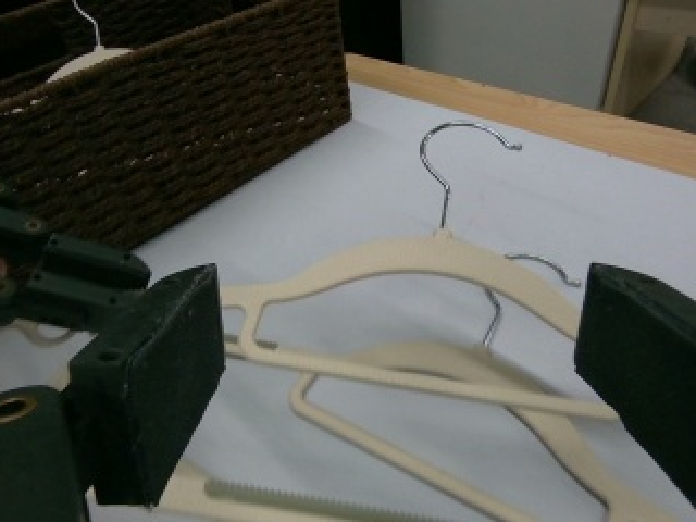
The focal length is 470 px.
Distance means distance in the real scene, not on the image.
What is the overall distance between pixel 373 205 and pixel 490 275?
0.16 metres

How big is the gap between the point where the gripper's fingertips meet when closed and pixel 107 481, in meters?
0.07

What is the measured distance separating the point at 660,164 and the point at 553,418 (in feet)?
0.85

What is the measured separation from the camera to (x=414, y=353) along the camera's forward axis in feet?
0.81

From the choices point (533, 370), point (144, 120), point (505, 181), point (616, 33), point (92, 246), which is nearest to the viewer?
point (92, 246)

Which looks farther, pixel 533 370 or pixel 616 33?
pixel 616 33

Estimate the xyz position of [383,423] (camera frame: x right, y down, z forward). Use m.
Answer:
(0.017, 0.077, 0.225)

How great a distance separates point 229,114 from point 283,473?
25.8cm

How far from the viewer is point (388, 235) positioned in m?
0.32

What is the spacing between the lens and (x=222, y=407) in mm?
245

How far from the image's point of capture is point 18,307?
6.82 inches

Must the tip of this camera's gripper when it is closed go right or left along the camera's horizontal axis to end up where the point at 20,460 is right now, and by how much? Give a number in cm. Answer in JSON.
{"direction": "left", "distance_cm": 4.7}

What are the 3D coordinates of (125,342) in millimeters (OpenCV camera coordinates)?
(-32, 12, 68)

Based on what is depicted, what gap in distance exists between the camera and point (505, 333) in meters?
0.25

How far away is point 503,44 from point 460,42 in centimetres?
14.2

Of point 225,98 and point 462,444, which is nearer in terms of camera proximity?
point 462,444

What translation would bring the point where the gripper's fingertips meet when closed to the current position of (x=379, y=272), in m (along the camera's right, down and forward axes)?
(0.003, -0.001, 0.093)

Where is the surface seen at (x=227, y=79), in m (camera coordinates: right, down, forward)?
(-0.087, -0.132, 0.344)

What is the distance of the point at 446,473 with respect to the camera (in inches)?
7.98

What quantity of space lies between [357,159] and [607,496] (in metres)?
0.29

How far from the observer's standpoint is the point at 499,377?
231 mm

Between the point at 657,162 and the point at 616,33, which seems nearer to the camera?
the point at 657,162

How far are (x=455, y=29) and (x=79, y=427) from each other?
161.8 cm

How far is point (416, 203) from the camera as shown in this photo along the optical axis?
34.3 cm

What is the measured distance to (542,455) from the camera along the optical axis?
20.2 centimetres

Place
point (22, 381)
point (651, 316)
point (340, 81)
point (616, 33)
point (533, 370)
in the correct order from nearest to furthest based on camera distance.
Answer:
point (651, 316), point (533, 370), point (22, 381), point (340, 81), point (616, 33)

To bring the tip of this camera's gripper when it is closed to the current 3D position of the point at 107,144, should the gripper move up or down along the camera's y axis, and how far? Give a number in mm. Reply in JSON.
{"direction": "up", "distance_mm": 82}
